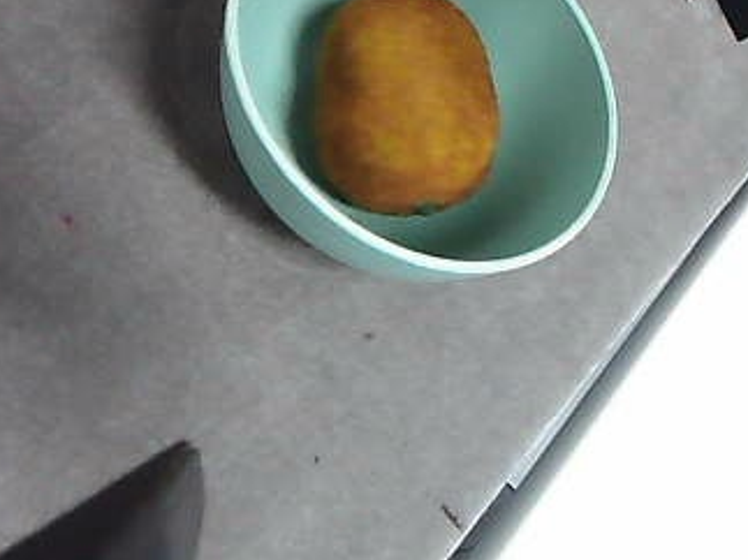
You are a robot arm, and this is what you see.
What sideways direction in this view does the bowl at [276, 156] need to be moved for it to be in line with the gripper?
right
Keeping the yellow-brown fruit at [406, 100] where it is, which way must the bowl at [276, 156] be moved to reach it, right or left?
right
Is advancing the gripper 0.09 meters too little to take its fingertips up to the yellow-brown fruit at [406, 100]?
Yep
Does a forward move of 0.1 meters take the gripper's fingertips past the bowl at [276, 156]?
Nope
